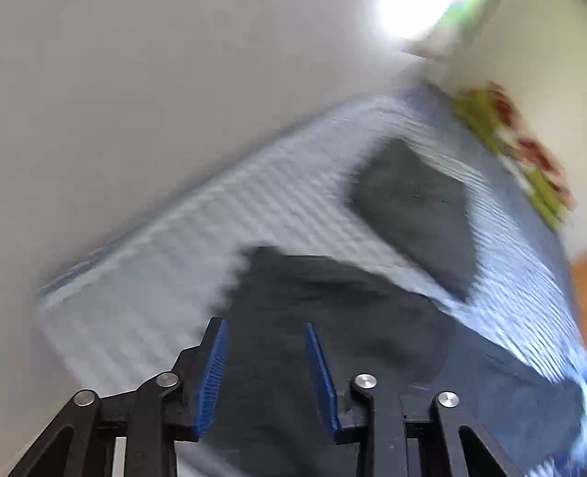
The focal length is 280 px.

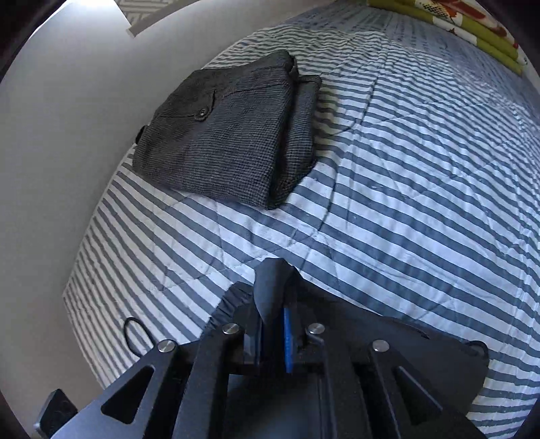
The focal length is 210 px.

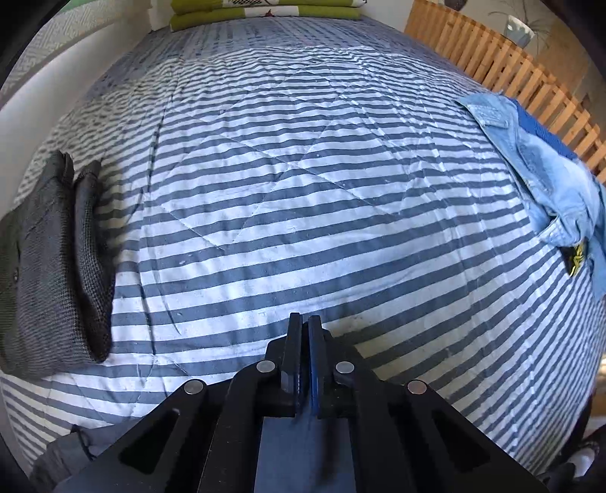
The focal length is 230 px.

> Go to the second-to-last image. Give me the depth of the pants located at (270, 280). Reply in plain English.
It's 10.7 centimeters away.
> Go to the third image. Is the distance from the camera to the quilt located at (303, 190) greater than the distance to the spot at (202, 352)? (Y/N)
Y.
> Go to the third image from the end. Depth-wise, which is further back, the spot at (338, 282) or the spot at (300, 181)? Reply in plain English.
The spot at (300, 181) is farther.
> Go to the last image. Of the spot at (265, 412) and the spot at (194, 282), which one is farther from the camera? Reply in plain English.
Farther: the spot at (194, 282)
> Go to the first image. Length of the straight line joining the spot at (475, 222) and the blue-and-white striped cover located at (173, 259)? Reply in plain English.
Best guess: 63.9 centimeters.
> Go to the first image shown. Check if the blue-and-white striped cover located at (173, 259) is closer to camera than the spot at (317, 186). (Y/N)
Y.
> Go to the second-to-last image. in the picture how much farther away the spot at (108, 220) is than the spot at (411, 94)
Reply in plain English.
Around 7.9 centimeters, I think.
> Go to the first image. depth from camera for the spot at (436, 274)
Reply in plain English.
It's 39.7 centimeters away.
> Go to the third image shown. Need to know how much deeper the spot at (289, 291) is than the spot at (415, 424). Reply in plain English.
11.4 centimeters more distance.
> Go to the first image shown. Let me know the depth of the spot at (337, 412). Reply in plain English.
It's about 6.8 centimeters away.
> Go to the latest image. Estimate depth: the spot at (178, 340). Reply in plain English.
It's roughly 14.2 centimeters from the lens.
